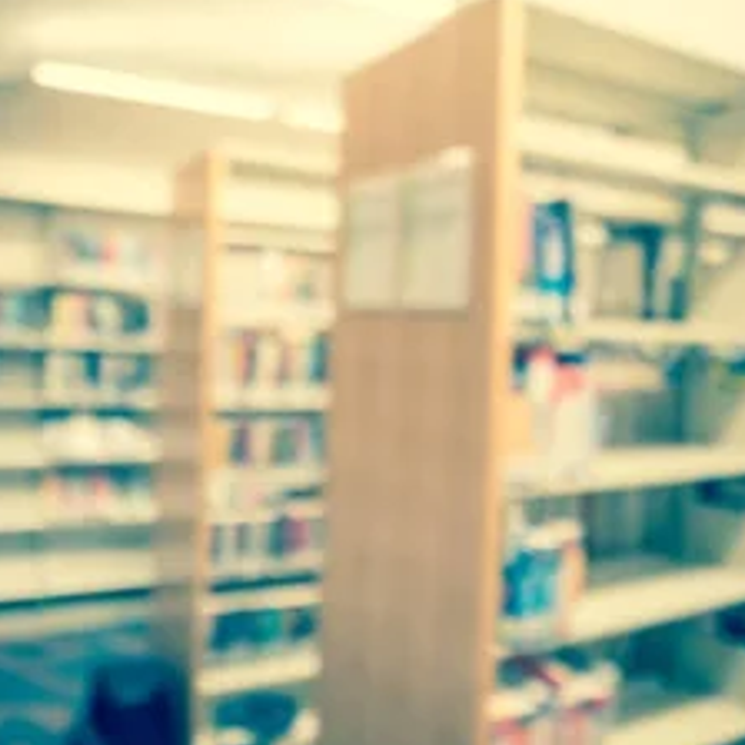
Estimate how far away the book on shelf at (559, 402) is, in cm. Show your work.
Opposite edges: (546, 344), (546, 475)
Physical size ≈ 27.8 cm
Apparent size = 475 − 344 = 131 px
Focal length ≈ 820 px
Depth = focal length × physical size / apparent size = 820 × 27.8 / 131 = 174.0 cm
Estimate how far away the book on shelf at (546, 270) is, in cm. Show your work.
Opposite edges: (552, 199), (552, 324)
Physical size ≈ 26.3 cm
Apparent size = 324 − 199 = 125 px
Depth = focal length × physical size / apparent size = 820 × 26.3 / 125 = 172.5 cm
